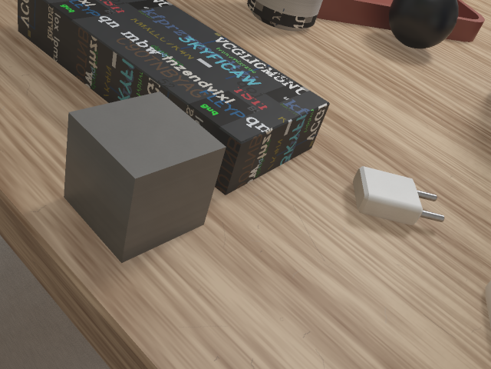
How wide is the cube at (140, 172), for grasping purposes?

About 7.5 centimeters.

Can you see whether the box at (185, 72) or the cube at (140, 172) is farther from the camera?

The box.

